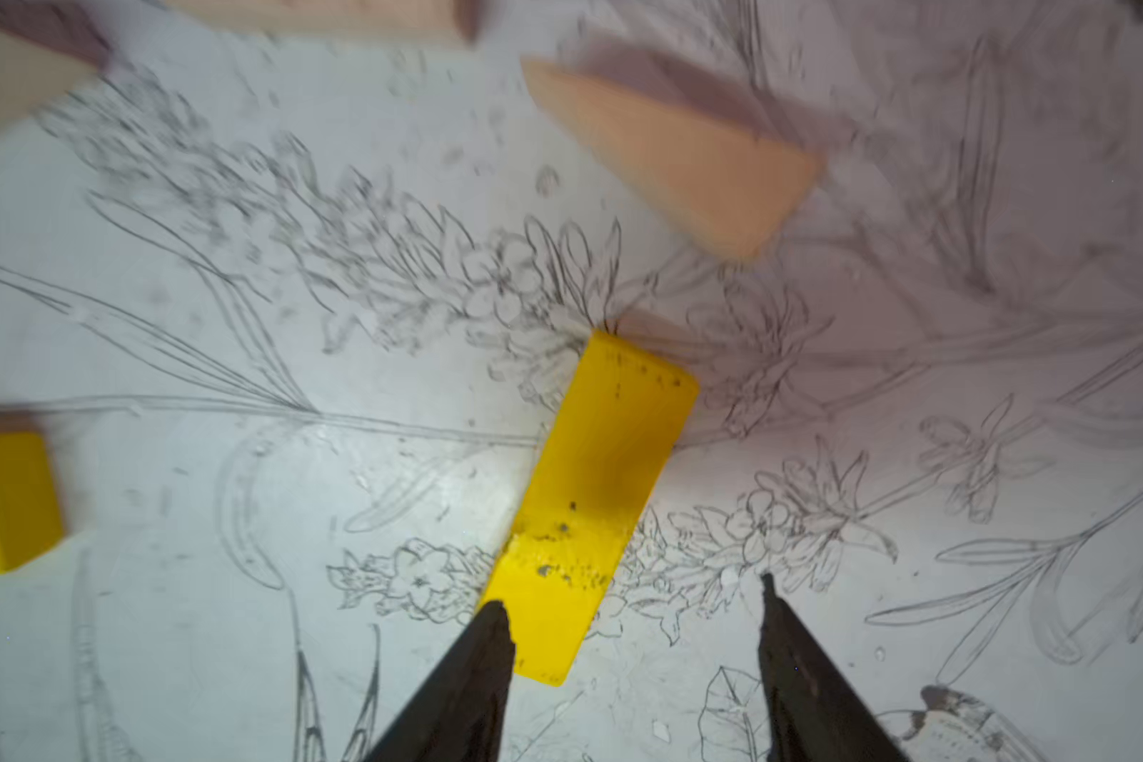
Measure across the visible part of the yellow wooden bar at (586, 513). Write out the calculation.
Physical size ≈ 3.0 cm
Edges: (528, 487), (631, 534)
Size in pixels = √((631 - 528)² + (534 - 487)²) = 113 px
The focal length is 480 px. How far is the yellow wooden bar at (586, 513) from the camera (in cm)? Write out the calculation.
Distance = focal length × physical size / size in pixels = 480 × 3.0 / 113 = 12.7 cm
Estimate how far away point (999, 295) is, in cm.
14.0
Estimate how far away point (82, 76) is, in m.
0.111
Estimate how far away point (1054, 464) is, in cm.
15.3
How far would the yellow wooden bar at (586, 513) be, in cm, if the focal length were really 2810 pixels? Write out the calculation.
Distance = focal length × physical size / size in pixels = 2810 × 3.0 / 113 = 74.6 cm
